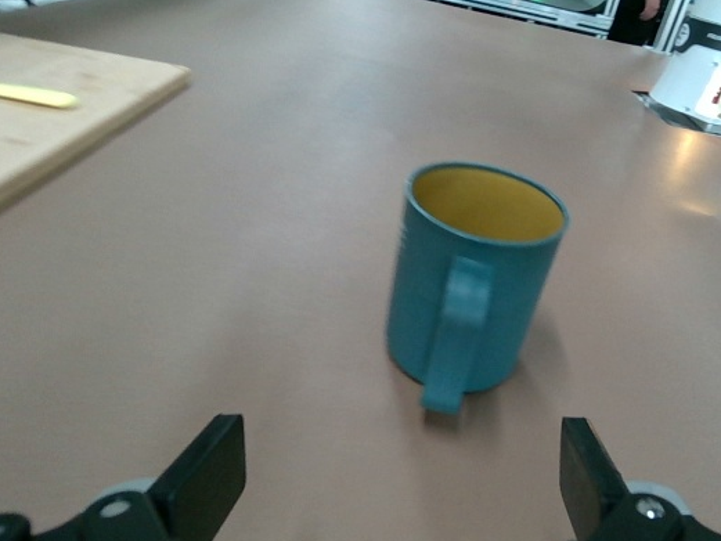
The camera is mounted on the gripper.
fingertips to the cup at [469, 328] under 9 cm?
Answer: Yes.
fingertips to the cutting board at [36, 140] under 60 cm?
Answer: Yes.
